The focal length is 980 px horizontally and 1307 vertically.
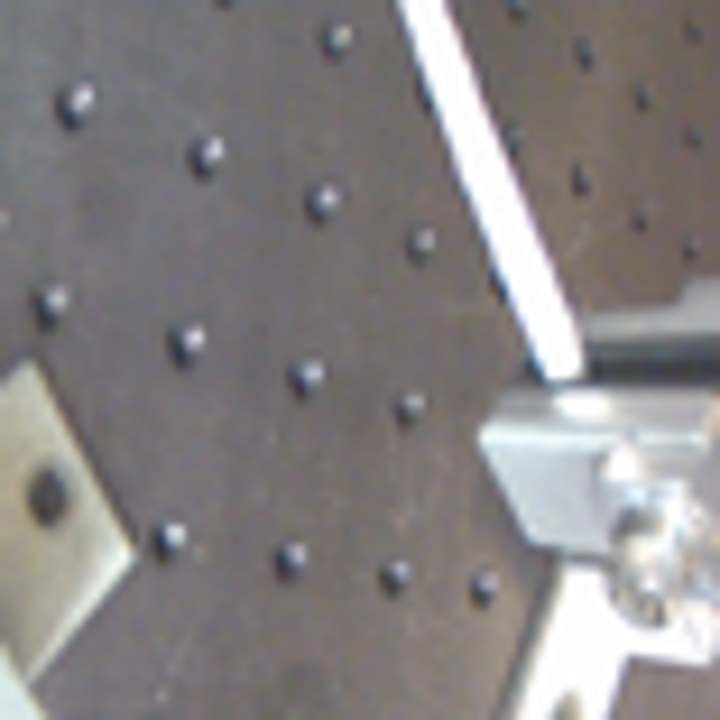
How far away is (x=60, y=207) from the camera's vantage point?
146 millimetres

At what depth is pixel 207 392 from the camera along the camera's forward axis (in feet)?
0.528

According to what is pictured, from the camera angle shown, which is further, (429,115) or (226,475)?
(429,115)

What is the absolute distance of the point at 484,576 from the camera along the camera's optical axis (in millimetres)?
201

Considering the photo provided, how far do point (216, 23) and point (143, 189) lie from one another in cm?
2.7

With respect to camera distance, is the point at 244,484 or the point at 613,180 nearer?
the point at 244,484

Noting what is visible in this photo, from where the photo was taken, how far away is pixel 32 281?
5.61 inches

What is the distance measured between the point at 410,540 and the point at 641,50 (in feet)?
0.400

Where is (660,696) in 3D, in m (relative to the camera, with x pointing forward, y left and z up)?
(0.239, -0.077, -0.064)

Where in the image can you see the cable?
(456, 115)

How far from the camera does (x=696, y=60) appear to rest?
0.263 m

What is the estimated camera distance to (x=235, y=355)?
0.540 feet

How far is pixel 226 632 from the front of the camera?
161 mm

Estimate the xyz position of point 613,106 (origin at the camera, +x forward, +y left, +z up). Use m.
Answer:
(0.236, -0.063, 0.047)

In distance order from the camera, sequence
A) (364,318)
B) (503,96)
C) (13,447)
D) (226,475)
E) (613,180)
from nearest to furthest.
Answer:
(13,447)
(226,475)
(364,318)
(503,96)
(613,180)

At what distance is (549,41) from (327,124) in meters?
0.069

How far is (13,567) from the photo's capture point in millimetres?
136
